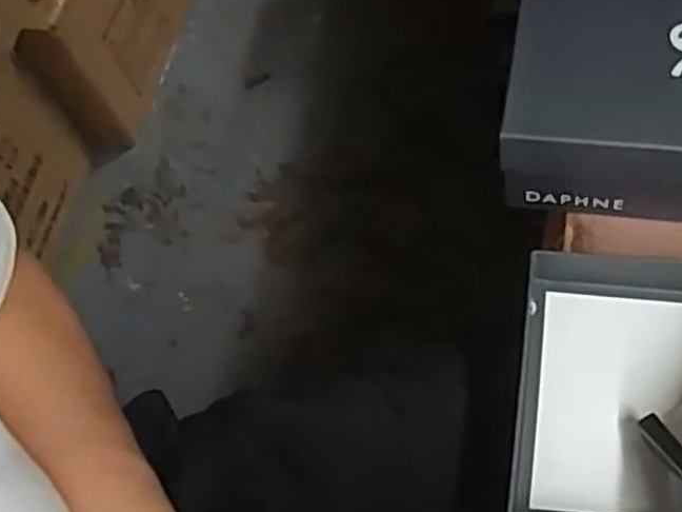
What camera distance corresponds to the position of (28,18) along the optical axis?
1.27 m

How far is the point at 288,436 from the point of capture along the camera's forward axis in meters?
0.55

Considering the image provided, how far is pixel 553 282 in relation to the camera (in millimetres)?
563

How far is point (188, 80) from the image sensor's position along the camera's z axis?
1.65m

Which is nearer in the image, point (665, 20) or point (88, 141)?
point (665, 20)

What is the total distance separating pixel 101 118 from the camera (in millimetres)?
1483

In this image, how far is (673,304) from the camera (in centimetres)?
54.4

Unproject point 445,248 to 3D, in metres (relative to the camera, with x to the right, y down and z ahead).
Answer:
(0.193, -0.014, 1.459)

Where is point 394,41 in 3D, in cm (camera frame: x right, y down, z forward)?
(11.3, -43.8, 165.9)

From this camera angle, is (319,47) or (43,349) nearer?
(43,349)

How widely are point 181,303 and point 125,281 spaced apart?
0.318 feet

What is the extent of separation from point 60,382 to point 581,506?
31.1 cm

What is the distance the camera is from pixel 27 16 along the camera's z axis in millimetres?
1273

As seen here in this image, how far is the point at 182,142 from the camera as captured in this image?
158.9cm

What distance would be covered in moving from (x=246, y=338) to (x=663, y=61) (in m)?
0.98

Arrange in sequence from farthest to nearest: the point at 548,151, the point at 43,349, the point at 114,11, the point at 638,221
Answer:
the point at 114,11
the point at 638,221
the point at 548,151
the point at 43,349

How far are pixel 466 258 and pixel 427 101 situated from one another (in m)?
0.36

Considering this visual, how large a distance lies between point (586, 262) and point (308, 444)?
22.7 cm

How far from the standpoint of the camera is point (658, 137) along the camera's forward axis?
0.51 meters

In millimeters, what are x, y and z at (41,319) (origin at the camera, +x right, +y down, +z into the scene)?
(-134, 30, 404)

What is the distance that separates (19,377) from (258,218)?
1099 millimetres

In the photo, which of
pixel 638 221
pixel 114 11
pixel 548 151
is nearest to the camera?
pixel 548 151
